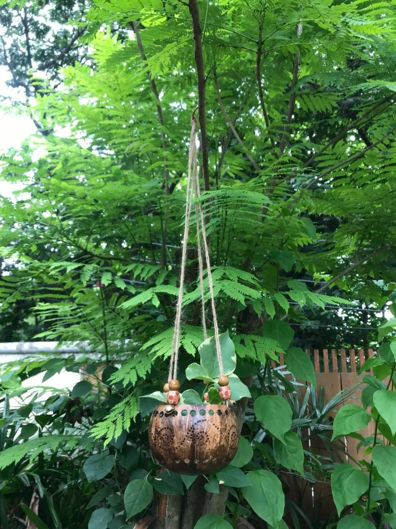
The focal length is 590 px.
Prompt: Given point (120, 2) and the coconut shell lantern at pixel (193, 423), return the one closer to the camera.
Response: The coconut shell lantern at pixel (193, 423).

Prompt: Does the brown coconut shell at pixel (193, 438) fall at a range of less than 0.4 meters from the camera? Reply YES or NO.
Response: NO.

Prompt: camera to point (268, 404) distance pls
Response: Approximately 1.085 meters.

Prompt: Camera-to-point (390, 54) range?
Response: Approximately 1.109 meters.

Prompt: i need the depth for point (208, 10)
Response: Approximately 1.093 meters.

